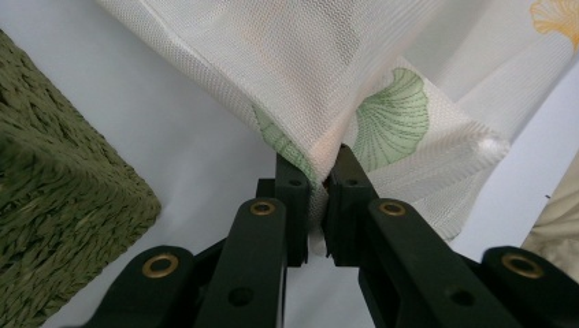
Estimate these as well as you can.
How far is the surface at (21, 120) from where the picture was taken?
Measured from the camera, the surface at (21, 120) is 7.1cm away.

What distance separates the surface at (337, 193) from the camera?
The z-distance from the camera to the surface at (337, 193) is 7.8cm.

From the surface at (21, 120), how far is the surface at (107, 17)?
The vector from the surface at (21, 120) to the surface at (107, 17) has a length of 11.3cm.

